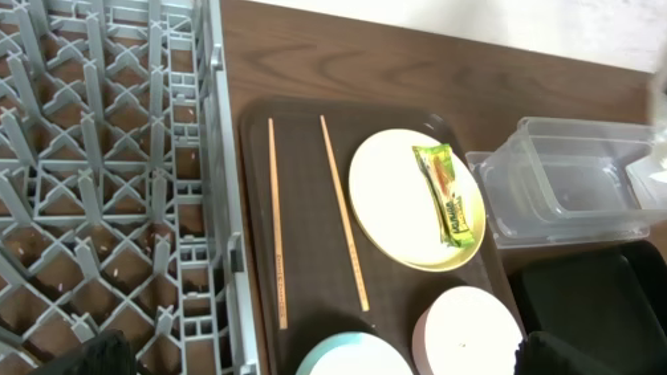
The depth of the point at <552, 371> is eight centimetres.
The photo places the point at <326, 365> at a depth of thirty-nine centimetres.
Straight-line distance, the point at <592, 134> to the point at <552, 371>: sixty-three centimetres.
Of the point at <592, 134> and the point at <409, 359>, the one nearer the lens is the point at <409, 359>.
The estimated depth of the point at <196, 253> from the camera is forty centimetres.
